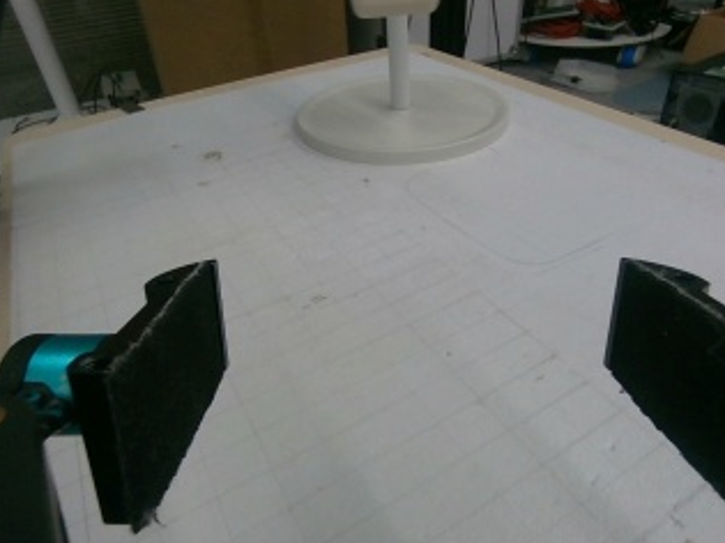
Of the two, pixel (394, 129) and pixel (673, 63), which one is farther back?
Pixel (673, 63) lies farther out.
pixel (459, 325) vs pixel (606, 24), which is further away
The farther one is pixel (606, 24).
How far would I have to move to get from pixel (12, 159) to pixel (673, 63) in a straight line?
308.9 cm or so.
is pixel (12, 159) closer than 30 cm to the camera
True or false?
False.
